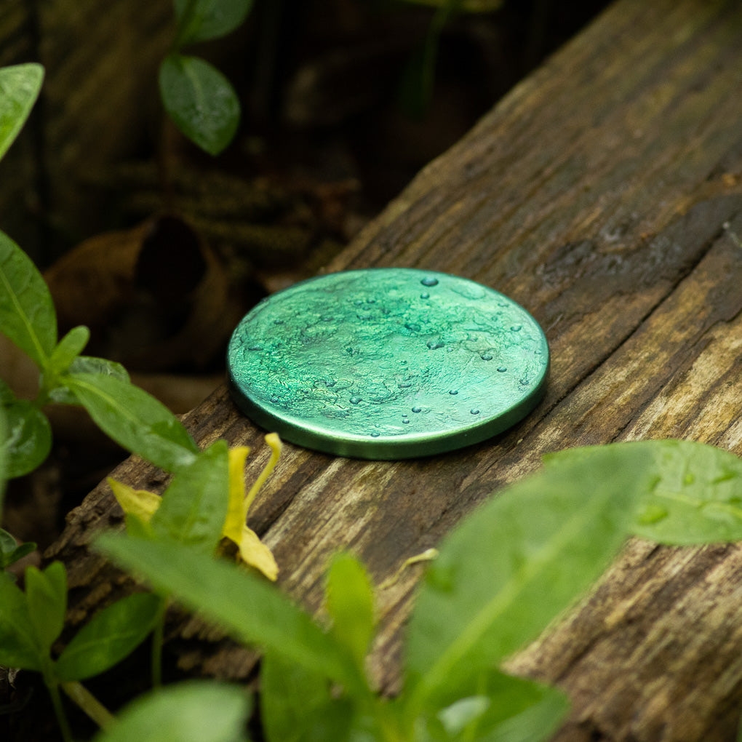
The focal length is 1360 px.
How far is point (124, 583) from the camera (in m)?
0.17
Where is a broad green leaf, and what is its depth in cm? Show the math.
Location: (233, 602)
Opposite edges: (105, 533), (363, 678)
Size in the image = sqrt((363 - 105)^2 + (678 - 533)^2) = 296 px
True size ≈ 2.9 cm
Distance from the camera = focal length * true size / size in the image = 1360 * 2.9 / 296 = 13.3 cm
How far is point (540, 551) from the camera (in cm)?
13.7
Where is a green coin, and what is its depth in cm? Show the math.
Location: (387, 364)
Opposite edges: (229, 364), (548, 361)
Size in the image = sqrt((548 - 229)^2 + (364 - 361)^2) = 319 px
True size ≈ 4.7 cm
Distance from the camera = focal length * true size / size in the image = 1360 * 4.7 / 319 = 20.0 cm
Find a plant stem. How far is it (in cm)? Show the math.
Location: (158, 644)
Opposite edges: (155, 687), (161, 598)
Size in the image = sqrt((161 - 155)^2 + (687 - 598)^2) = 89 px
True size ≈ 1.0 cm
Distance from the camera = focal length * true size / size in the image = 1360 * 1.0 / 89 = 15.3 cm
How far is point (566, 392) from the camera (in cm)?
20.3
